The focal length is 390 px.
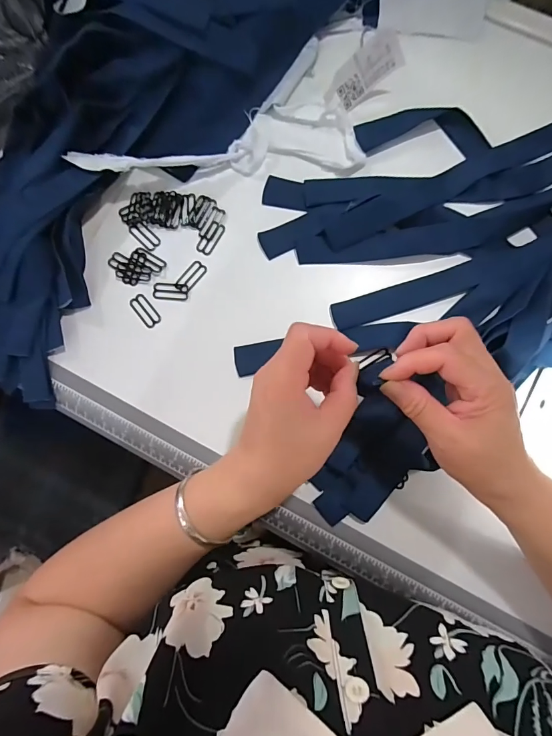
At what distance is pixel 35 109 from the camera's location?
1.146 feet

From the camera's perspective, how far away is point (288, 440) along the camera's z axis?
241mm

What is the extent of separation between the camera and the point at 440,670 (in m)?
0.222

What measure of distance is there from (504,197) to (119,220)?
0.358 metres

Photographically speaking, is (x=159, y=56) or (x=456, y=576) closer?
(x=456, y=576)

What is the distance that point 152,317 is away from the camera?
1.159 ft

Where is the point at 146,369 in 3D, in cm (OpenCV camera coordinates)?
(-11.6, 0.1, 34.6)

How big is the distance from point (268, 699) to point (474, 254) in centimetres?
36.1

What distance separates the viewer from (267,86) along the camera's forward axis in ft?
1.224

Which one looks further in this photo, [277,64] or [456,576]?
[277,64]

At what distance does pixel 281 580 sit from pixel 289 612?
0.078 feet

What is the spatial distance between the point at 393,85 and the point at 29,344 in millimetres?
415

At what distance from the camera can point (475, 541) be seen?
0.316 metres

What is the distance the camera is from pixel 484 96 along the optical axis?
364mm

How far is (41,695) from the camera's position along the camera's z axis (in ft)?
0.651

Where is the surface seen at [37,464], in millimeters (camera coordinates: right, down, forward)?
(-381, 154, 620)

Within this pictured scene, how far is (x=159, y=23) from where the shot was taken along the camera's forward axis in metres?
0.329

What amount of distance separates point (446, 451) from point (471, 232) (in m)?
0.213

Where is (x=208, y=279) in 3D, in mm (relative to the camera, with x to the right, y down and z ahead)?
(-62, -82, 359)

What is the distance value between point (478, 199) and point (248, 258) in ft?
0.712
